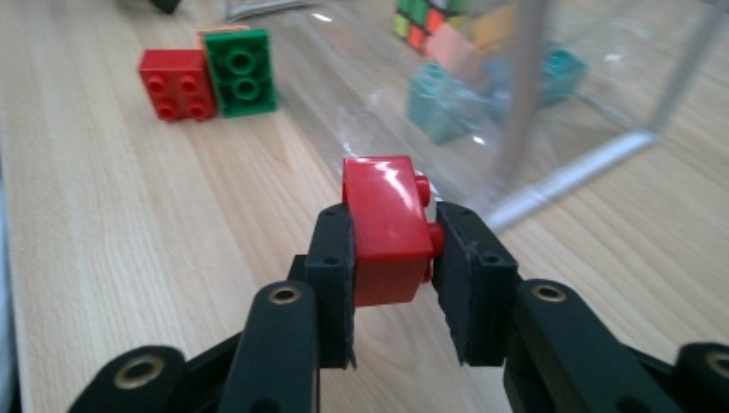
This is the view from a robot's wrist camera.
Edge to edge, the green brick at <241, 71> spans 1.2 inches.
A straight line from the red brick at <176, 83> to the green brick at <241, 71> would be 1.3 inches long.
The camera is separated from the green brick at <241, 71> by 7.7 inches.
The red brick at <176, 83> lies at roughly 7.6 inches from the camera.
